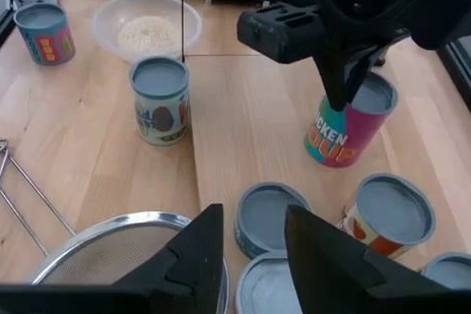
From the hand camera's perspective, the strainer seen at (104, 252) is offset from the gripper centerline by 4.8in down.
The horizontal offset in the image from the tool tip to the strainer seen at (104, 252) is 4.8in left.
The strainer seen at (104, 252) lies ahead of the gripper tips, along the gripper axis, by 6.4in.
